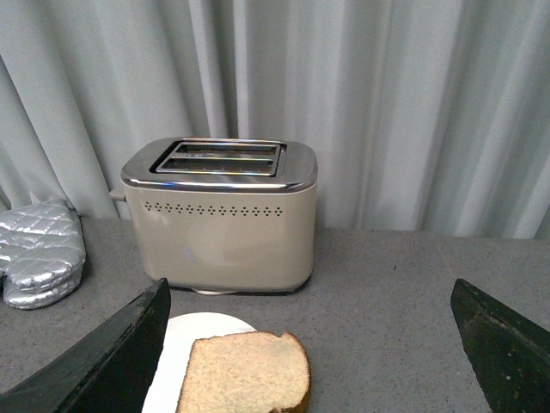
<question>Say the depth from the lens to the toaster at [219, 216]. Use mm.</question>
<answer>Around 417 millimetres</answer>
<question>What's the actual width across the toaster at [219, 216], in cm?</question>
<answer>Around 23.4 centimetres</answer>
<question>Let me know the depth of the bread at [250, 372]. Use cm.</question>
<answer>Around 35.8 centimetres</answer>
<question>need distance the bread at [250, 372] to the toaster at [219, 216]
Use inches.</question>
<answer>Around 7.0 inches</answer>
